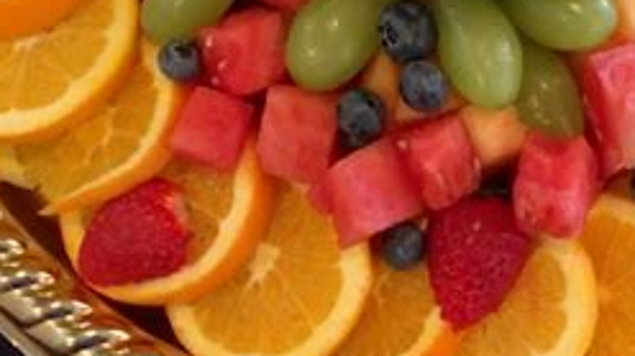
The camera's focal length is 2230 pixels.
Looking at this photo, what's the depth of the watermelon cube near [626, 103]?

67.4 cm.

